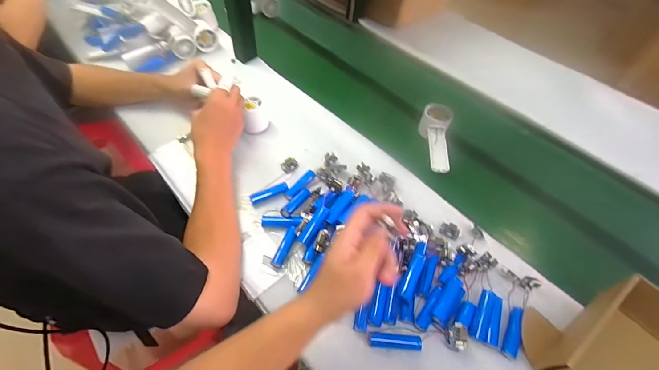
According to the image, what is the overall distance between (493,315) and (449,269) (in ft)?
0.252

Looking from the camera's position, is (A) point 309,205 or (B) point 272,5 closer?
(A) point 309,205

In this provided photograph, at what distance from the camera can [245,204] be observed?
1.704 ft

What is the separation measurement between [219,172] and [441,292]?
1.181 feet

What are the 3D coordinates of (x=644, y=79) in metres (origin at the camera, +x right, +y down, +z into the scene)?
(1.510, -0.506, 1.472)

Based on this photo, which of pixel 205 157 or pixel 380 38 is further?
pixel 380 38

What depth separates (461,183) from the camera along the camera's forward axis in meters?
1.023

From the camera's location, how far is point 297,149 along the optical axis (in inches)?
23.58

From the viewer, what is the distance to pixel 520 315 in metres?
0.405

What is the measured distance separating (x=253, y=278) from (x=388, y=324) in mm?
197

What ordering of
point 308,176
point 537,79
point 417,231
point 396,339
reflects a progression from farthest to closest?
point 537,79 → point 308,176 → point 417,231 → point 396,339

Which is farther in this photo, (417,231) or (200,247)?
(417,231)

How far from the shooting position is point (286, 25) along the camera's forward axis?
89.7 cm

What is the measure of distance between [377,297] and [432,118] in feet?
1.236

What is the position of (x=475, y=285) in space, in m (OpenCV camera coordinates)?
(0.205, 0.141, 0.432)

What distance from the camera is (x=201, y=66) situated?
0.579 metres

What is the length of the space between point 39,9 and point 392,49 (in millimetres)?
819

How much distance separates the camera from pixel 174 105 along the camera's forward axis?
638mm

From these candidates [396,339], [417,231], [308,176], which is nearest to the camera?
[396,339]

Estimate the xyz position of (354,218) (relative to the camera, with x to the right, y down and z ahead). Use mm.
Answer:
(25, 34, 309)

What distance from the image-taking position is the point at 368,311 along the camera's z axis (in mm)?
410

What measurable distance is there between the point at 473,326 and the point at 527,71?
0.733 metres

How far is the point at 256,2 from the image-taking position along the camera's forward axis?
88.3 centimetres
